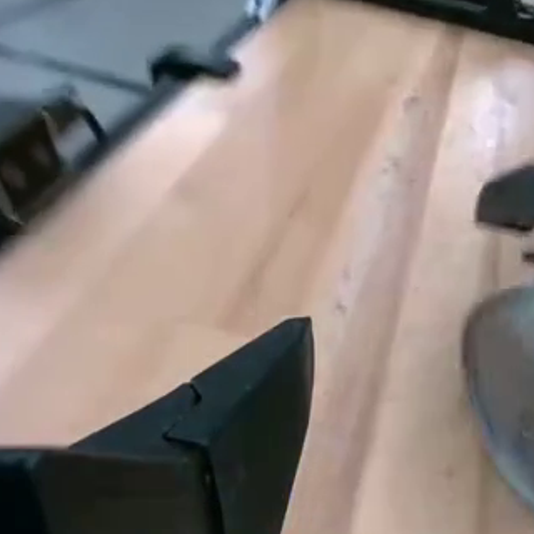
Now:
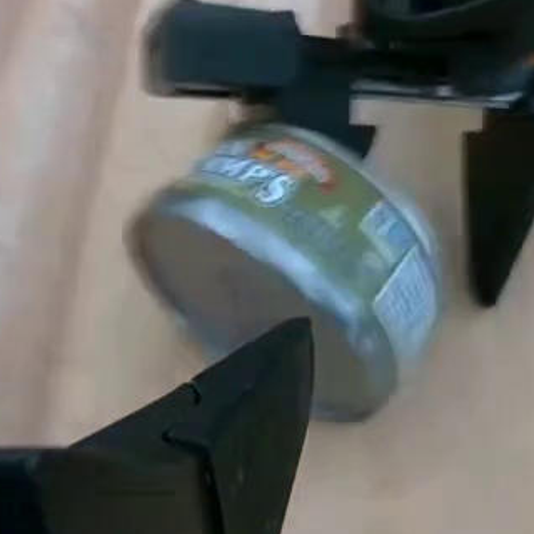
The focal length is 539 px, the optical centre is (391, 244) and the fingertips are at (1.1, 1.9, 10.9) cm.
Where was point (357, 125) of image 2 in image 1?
out of view
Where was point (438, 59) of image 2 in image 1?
out of view
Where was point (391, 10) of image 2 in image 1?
out of view
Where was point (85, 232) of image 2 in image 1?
[400, 306]
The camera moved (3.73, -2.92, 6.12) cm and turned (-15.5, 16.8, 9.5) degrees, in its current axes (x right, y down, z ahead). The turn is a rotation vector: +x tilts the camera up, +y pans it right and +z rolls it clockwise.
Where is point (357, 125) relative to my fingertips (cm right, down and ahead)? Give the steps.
Same point in image 1: out of view, so can't triangulate
Depth by eye ~ 15.4 cm
Right of the camera = (x - centre x) * depth / focal length = (357 - 391) * 15.4 / 539 = -1.0 cm
Down from the camera = (y - centre y) * depth / focal length = (125 - 244) * 15.4 / 539 = -3.4 cm
From the fingertips = (right, down, depth) - fingertips = (-1.0, -3.4, 15.4) - (1.1, 1.9, 10.9) = (-2.1, -5.3, 4.5) cm
Between the fingers? no
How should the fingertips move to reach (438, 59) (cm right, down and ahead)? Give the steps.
Same point in image 1: out of view, so can't triangulate
Depth by eye ~ 16.7 cm
Right of the camera = (x - centre x) * depth / focal length = (438 - 391) * 16.7 / 539 = 1.5 cm
Down from the camera = (y - centre y) * depth / focal length = (59 - 244) * 16.7 / 539 = -5.7 cm
From the fingertips = (right, down, depth) - fingertips = (1.5, -5.7, 16.7) - (1.1, 1.9, 10.9) = (0.4, -7.6, 5.8) cm
Between the fingers? no
